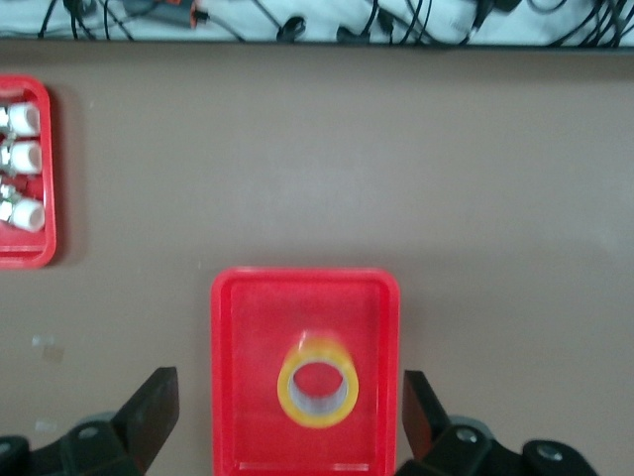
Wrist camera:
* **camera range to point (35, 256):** 54.3 cm
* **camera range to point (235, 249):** 56.5 cm
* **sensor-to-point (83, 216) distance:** 56.2 cm
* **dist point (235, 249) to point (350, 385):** 25.1 cm
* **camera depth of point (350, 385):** 52.2 cm
